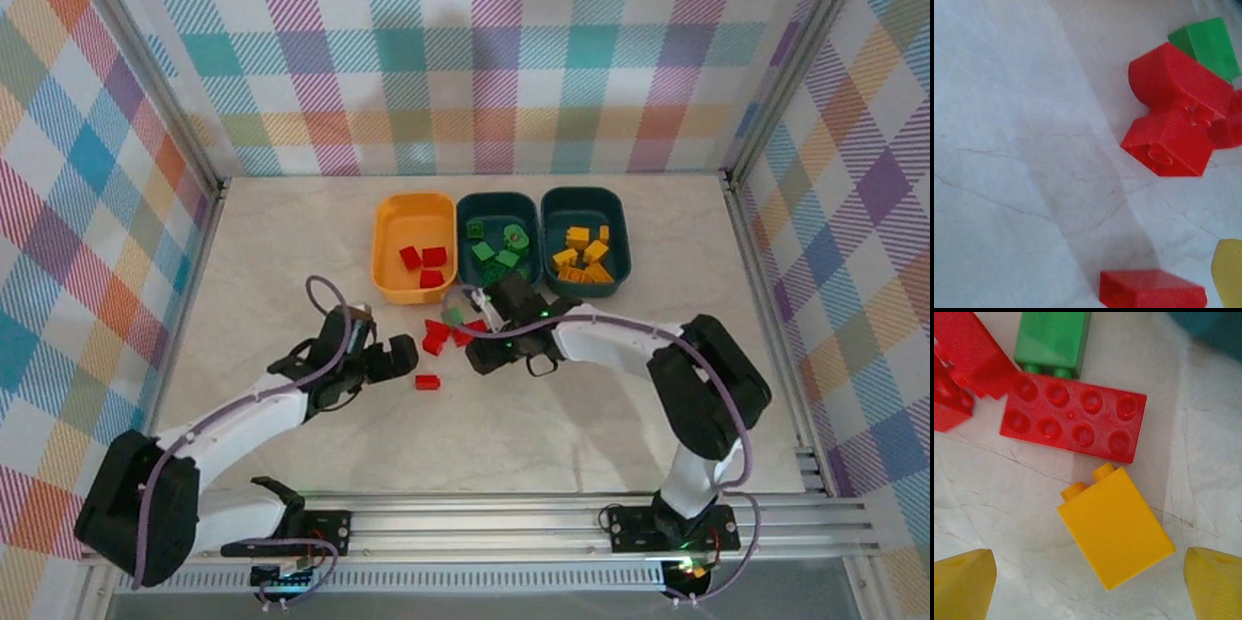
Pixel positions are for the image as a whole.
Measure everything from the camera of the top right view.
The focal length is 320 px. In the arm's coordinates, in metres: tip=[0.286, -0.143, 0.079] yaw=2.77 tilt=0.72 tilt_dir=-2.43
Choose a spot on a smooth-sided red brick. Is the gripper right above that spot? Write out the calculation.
Smooth-sided red brick: pixel (1151, 297)
Where the gripper would land: (1001, 234)
Offset right in the picture ≈ 0.059 m
Offset up in the picture ≈ -0.027 m
Picture right, in the arm's axes = (cos(yaw), sin(yaw)) = (cos(2.77), sin(2.77)) = (-0.932, 0.363)
Picture up, in the arm's axes = (-sin(yaw), cos(yaw)) = (-0.363, -0.932)
Move = offset right * picture right + offset up * picture up = 0.059 * (-0.932, 0.363) + (-0.027) * (-0.363, -0.932) = (-0.045, 0.047) m
New position = tip + move = (0.286, -0.143) + (-0.045, 0.047) = (0.241, -0.096) m
Length of the move = sqrt((-0.045)^2 + 0.047^2) = 0.065 m
Lined up (within 0.02 m)? 0.065 >= 0.02, so no
